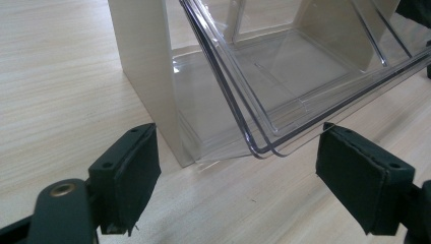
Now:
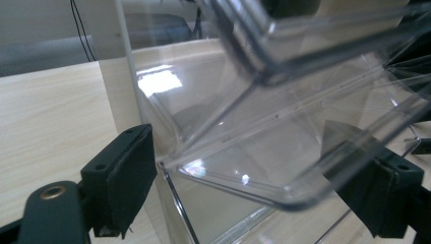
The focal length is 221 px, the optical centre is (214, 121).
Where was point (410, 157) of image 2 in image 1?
[430, 82]
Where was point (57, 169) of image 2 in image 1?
[39, 63]
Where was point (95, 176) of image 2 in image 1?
on the gripper
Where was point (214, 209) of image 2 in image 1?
[219, 110]
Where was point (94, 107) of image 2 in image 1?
[81, 13]
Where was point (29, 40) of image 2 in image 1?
out of view
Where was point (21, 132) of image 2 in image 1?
out of view
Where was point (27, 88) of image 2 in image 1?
out of view
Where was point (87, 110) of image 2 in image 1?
[74, 15]
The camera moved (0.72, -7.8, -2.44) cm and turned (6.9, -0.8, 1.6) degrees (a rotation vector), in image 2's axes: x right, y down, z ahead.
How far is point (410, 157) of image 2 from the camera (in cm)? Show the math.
In image 1: (430, 82)
Lens distortion: small
Corrected for the turn = (430, 82) rotated by (-6.9, 0.8, -1.6) degrees = (432, 103)
Shift in y = 103 - 157 = -54 px
Pixels from centre = 103 - 121 = -18 px
Depth = (focal length * move down - pixels from centre * move ahead) / shift = (221 * (-7.8) - (-18) * (-2.44)) / (-54) = (-1723.8 - 43.92) / (-54) = -1767.72 / (-54) = 32.7 cm
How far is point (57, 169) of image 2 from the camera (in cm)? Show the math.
In image 1: (39, 63)
Lens distortion: small
Corrected for the turn = (39, 63) rotated by (-6.9, 0.8, -1.6) degrees = (47, 96)
Shift in y = 96 - 169 = -73 px
Pixels from centre = 96 - 121 = -25 px
Depth = (focal length * move down - pixels from centre * move ahead) / shift = (221 * (-7.8) - (-25) * (-2.44)) / (-73) = (-1723.8 - 61) / (-73) = -1784.8 / (-73) = 24.4 cm
